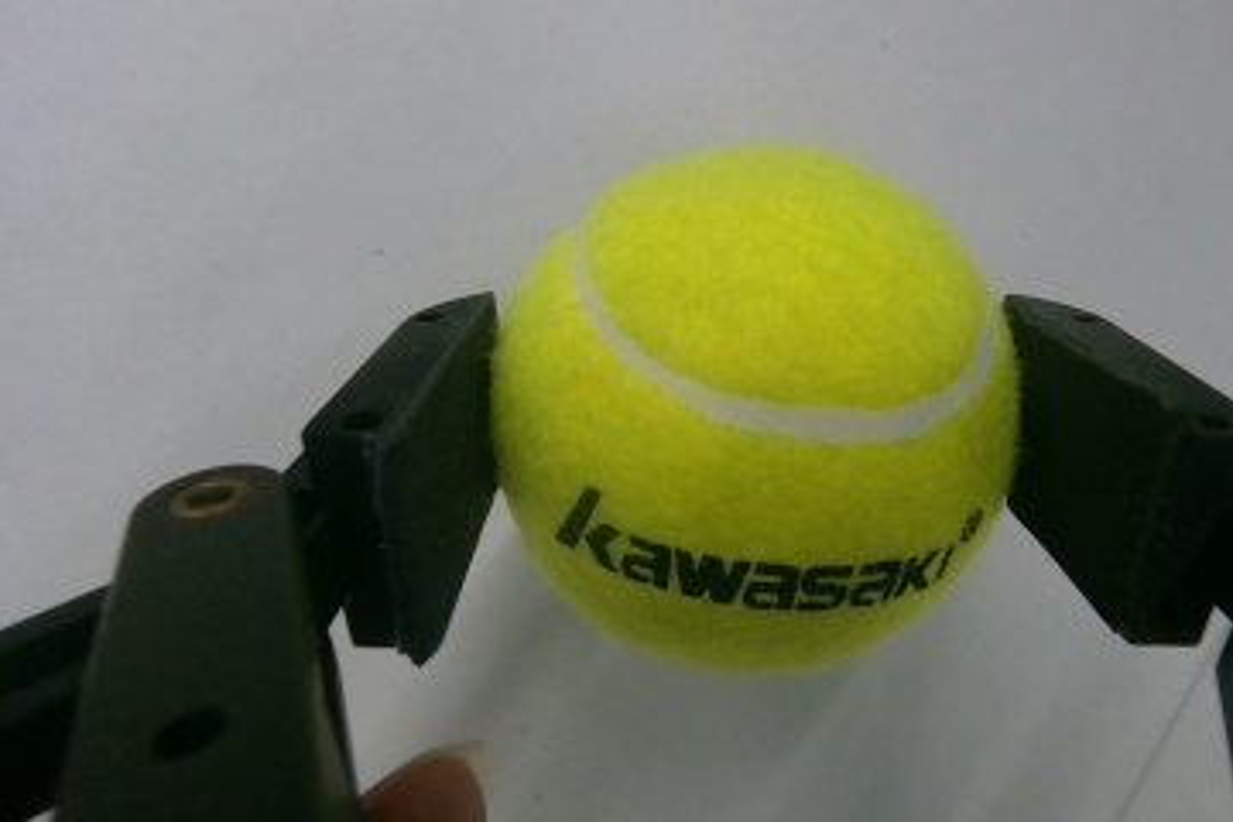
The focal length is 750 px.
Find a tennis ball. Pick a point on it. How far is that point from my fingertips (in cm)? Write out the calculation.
Where the fingertips would meet: at (731, 379), depth: about 10.8 cm
Tennis ball: at (755, 361), depth: about 8.2 cm
Forward = object depth - fingertip depth = 8.2 - 10.8 = -2.6 cm
Right of the fingertips: about 0.1 cm
Down from the fingertips: about -0.1 cm
Straight-line distance = sqrt(forward^2 + right^2 + down^2) = sqrt((-2.6)^2 + 0.1^2 + (-0.1)^2) = 2.6 cm
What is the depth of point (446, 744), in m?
0.134
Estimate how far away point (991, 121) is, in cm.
18.1
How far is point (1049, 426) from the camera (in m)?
0.098
